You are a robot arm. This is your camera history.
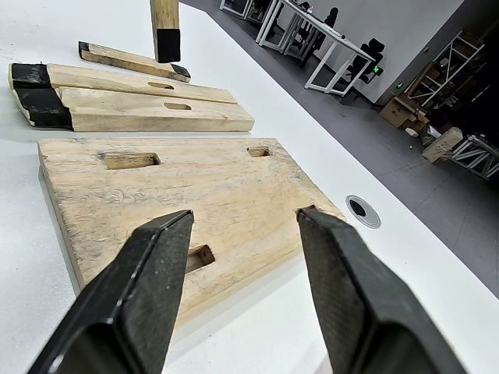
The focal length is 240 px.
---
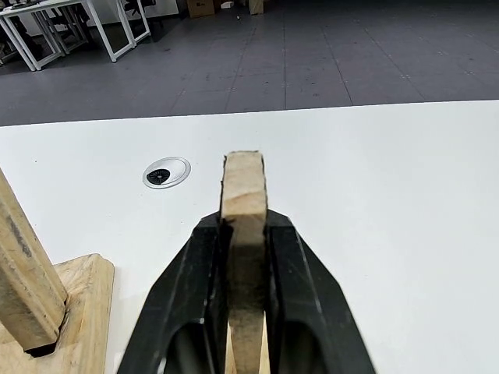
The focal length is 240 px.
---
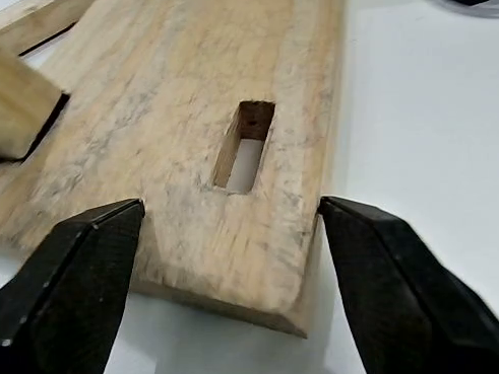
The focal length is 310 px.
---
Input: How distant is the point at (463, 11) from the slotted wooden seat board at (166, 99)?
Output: 16.5 cm
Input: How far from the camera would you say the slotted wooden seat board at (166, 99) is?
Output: 12.6 cm
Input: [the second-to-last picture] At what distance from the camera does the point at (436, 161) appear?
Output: 24.5 cm
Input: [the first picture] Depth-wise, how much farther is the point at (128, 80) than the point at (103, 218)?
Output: 10.4 cm
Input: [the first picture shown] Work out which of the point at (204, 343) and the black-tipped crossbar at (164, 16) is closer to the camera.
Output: the point at (204, 343)
